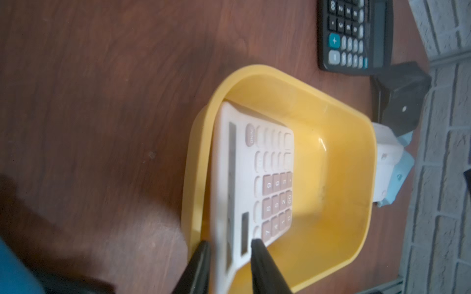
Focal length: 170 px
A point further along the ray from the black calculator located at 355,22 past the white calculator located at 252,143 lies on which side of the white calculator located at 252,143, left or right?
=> left
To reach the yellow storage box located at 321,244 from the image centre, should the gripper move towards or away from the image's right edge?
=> towards
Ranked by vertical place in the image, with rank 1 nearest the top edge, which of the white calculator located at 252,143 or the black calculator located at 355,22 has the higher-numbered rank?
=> the white calculator
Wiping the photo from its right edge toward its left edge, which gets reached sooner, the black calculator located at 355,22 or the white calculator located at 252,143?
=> the black calculator
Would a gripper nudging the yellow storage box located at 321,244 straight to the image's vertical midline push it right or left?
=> left
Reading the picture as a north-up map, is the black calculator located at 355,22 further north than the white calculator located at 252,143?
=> yes
